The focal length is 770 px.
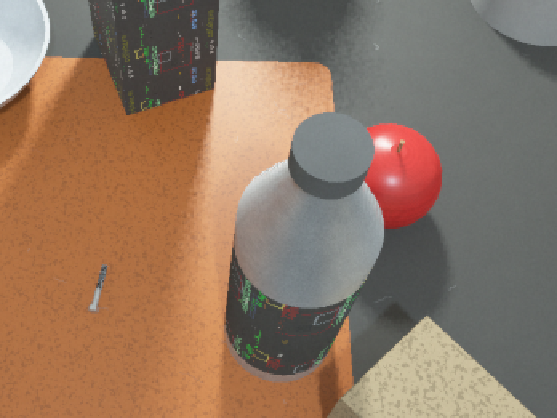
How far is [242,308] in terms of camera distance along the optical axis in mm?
380

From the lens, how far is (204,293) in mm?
470

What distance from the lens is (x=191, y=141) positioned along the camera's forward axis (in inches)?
20.45

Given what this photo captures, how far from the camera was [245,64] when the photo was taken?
55.4 centimetres

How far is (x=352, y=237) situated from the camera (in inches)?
12.37

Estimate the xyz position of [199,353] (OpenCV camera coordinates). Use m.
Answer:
(-0.047, 0.085, 0.453)

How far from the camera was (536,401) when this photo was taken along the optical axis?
0.463m

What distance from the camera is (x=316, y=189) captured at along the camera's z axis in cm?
28.5

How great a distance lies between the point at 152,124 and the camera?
52.3 centimetres

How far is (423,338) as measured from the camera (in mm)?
408
